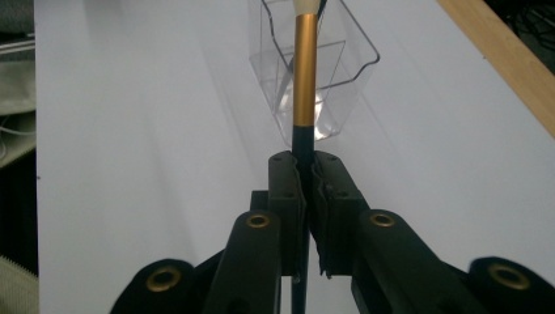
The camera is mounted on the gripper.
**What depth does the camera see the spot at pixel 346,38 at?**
8.9 in

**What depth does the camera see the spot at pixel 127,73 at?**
12.0 in

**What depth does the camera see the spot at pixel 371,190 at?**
10.4 in

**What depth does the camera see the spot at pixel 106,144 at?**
10.5 in

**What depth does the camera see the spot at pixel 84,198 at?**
9.6 in

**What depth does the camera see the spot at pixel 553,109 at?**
13.3 in

